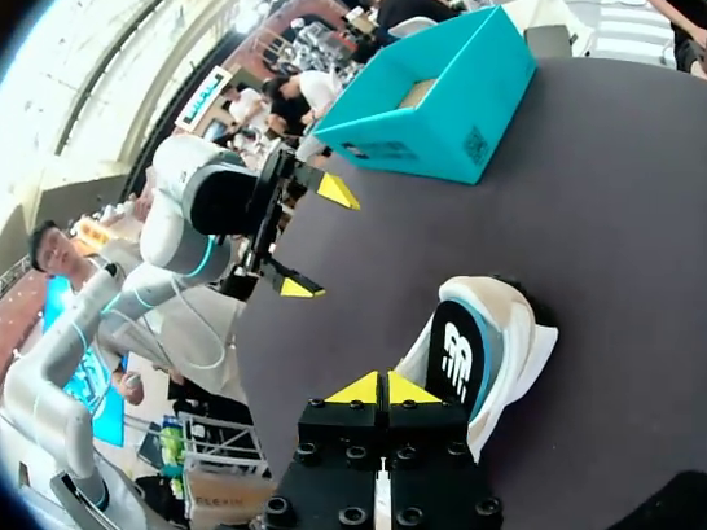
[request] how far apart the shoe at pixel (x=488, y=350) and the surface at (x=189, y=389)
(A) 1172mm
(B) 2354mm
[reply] (B)
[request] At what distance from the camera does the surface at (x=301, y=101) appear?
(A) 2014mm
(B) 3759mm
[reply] (A)
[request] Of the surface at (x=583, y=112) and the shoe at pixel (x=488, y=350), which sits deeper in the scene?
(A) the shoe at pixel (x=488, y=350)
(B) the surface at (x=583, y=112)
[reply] (B)
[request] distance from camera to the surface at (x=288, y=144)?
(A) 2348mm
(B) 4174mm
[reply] (A)
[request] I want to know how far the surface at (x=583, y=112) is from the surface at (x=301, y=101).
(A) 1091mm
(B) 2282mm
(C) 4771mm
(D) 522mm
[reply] (B)
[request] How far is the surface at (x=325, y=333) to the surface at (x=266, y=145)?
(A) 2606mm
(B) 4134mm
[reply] (A)
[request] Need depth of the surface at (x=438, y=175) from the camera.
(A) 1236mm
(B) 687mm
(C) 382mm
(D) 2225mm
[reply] (C)
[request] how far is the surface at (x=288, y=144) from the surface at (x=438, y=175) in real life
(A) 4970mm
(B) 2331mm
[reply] (B)
